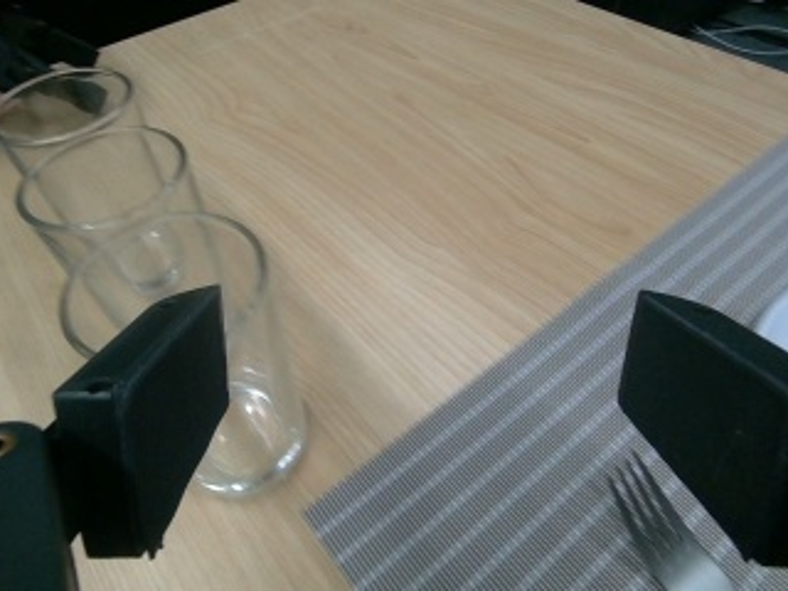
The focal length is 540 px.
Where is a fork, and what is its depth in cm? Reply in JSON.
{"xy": [680, 567], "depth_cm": 19.8}
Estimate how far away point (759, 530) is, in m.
0.069
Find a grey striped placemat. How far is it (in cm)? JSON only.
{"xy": [474, 510], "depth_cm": 21.9}
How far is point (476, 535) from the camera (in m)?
0.213
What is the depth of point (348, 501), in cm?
22.4
